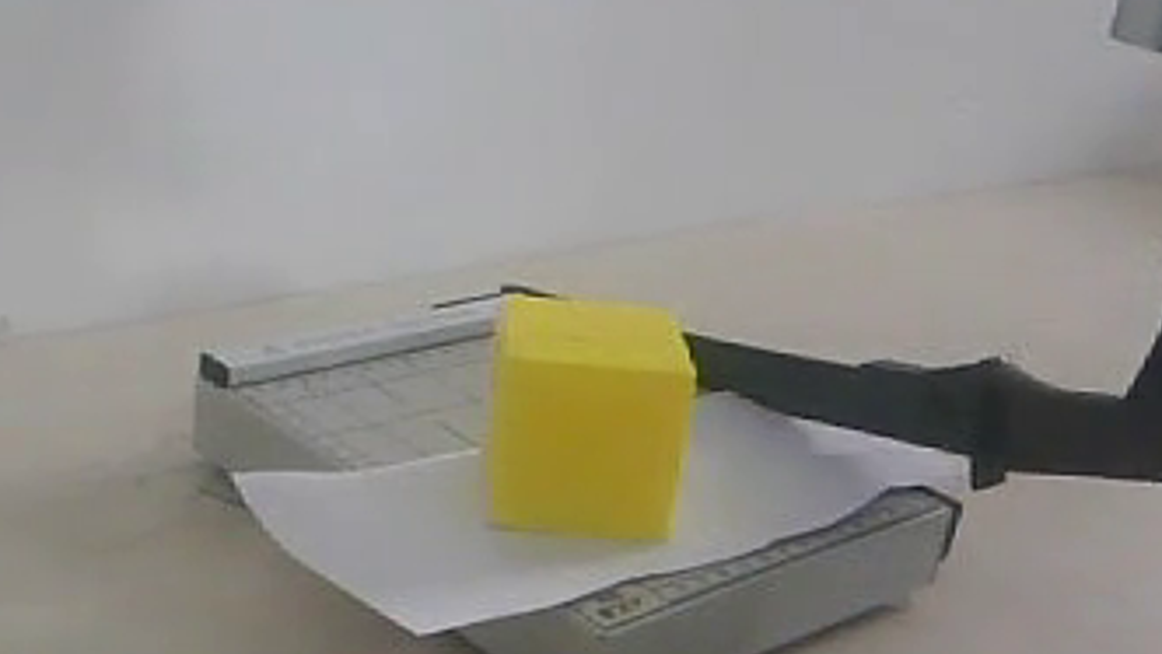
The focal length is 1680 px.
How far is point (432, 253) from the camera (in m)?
0.880
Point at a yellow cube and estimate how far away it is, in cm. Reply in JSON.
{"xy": [589, 375], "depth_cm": 53.0}
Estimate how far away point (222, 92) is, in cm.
75.7
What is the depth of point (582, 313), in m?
0.571
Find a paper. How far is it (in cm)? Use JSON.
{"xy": [404, 540], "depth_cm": 53.6}
